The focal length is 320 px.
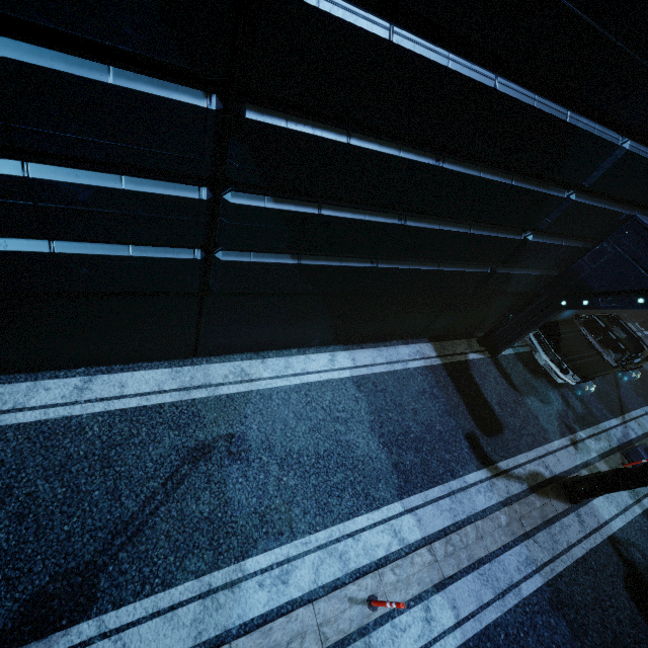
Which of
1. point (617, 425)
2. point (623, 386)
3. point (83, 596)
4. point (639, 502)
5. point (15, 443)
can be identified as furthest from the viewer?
point (623, 386)

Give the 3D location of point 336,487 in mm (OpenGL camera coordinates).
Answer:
(242, -3129, -6199)

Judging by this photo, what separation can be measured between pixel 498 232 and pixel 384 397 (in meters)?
4.33

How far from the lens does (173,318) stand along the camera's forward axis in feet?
18.0

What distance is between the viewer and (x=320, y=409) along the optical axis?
7.06 meters

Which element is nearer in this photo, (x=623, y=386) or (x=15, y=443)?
(x=15, y=443)

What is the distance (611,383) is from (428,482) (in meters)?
9.81

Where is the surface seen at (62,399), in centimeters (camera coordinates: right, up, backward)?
(-440, -127, -545)

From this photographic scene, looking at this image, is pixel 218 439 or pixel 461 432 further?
pixel 461 432

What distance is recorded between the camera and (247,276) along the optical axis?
4910 millimetres

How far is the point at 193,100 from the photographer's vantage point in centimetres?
289

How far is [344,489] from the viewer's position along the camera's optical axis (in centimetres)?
623

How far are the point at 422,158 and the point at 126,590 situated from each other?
6979 millimetres

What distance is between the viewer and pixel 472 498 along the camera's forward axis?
7094mm

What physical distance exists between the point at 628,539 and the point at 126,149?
12.6 m

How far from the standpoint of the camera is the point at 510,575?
6.39 meters

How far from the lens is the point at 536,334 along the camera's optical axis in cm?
970

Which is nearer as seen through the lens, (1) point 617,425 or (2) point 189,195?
(2) point 189,195

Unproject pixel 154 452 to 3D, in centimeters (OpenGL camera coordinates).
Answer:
(-286, -216, -547)

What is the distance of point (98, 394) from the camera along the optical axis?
18.7 feet

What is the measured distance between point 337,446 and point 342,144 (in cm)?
548

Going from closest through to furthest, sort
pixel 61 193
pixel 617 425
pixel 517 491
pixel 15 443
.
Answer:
1. pixel 61 193
2. pixel 15 443
3. pixel 517 491
4. pixel 617 425

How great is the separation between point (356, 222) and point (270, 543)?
5.27m
